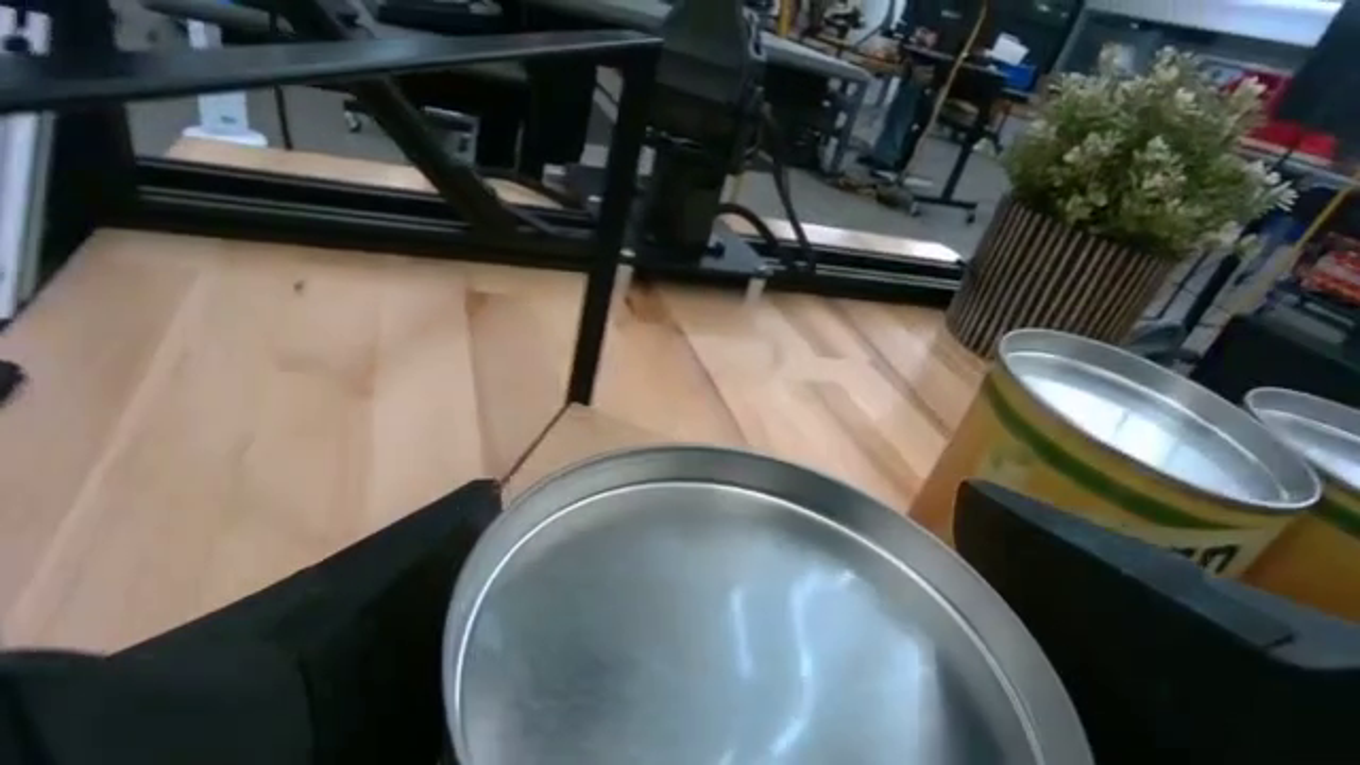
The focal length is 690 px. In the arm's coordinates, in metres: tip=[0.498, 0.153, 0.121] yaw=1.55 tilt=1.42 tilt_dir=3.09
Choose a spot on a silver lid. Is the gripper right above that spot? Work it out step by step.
Silver lid: at (736, 617)
Where the gripper would land: (740, 502)
Gap right in the image ≈ -0.003 m
Gap up in the image ≈ -0.021 m
Image right, in the arm's axes = (cos(yaw), sin(yaw)) = (cos(1.55), sin(1.55)) = (0.021, 1.000)
Image up, in the arm's axes = (-sin(yaw), cos(yaw)) = (-1.000, 0.021)
Move = gap right · image right + gap up · image up = -0.003 · (0.021, 1.000) + (-0.021) · (-1.000, 0.021) = (0.021, -0.003) m
New position = tip + move = (0.498, 0.153) + (0.021, -0.003) = (0.519, 0.150) m
Length of the move = √(0.021² + (-0.003)²) = 0.021 m
Lined up (within 0.02 m)? 0.021 ≥ 0.02, so no
